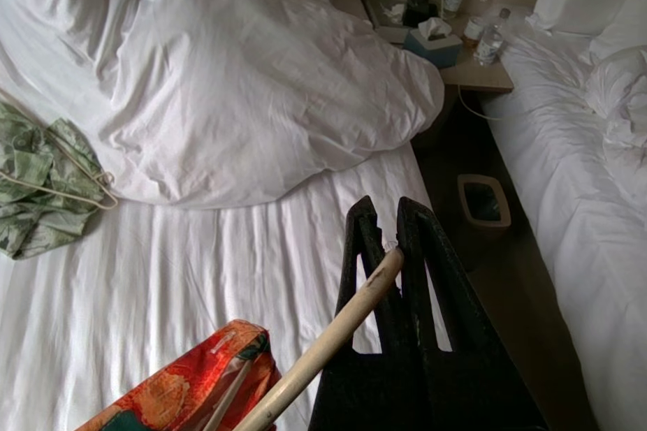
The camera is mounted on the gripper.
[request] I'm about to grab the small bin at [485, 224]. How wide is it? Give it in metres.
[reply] About 0.15 m.
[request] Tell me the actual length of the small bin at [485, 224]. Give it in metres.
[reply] About 0.29 m.
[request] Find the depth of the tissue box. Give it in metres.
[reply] About 1.43 m.
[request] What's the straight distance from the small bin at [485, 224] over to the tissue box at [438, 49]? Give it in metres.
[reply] About 0.57 m.
